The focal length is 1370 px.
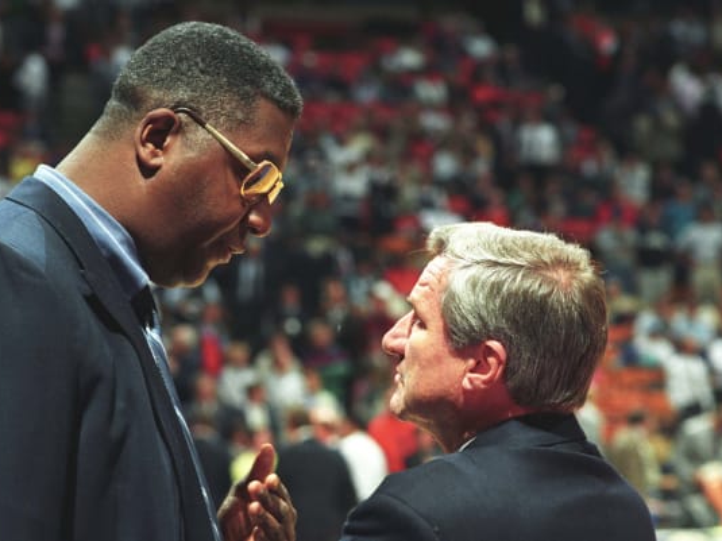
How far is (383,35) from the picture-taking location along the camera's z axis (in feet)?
74.5

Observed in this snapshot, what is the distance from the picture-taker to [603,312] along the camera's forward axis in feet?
6.68

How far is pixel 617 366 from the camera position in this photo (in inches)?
595

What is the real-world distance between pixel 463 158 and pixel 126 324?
15988 millimetres

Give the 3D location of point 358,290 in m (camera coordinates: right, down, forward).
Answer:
(-0.03, 0.21, 14.35)

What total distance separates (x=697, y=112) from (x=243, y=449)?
11.9 m

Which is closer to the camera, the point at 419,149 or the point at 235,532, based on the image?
the point at 235,532

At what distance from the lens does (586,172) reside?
1836 cm

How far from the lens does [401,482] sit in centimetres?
188

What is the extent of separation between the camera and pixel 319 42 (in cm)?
2224

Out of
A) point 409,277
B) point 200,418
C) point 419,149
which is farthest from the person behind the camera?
point 419,149

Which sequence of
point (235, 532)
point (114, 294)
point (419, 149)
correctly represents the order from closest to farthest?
point (114, 294) → point (235, 532) → point (419, 149)

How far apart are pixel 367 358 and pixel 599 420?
2202 mm

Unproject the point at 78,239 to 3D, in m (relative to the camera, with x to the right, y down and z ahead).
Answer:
(-0.38, -0.04, 1.83)

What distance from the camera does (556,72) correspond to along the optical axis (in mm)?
21083

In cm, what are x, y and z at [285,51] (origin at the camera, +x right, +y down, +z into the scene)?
(-106, -307, 1920)

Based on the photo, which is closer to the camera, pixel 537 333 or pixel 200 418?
pixel 537 333

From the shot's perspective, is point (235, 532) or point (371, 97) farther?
point (371, 97)

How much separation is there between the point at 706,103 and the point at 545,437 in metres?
18.7

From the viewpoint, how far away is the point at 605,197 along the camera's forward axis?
18164mm

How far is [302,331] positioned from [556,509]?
38.4 ft

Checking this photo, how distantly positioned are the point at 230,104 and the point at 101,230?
261 mm

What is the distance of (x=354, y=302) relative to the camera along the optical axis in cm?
1402
